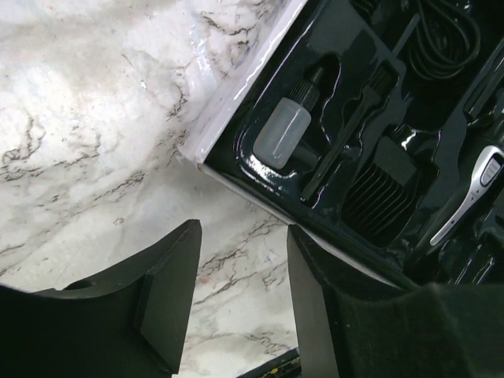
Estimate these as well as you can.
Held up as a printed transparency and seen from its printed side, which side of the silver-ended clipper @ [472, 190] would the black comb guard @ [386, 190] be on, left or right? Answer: Left.
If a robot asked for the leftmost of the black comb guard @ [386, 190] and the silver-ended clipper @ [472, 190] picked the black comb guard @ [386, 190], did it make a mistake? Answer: No.
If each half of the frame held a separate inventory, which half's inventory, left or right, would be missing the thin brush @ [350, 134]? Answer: Left.
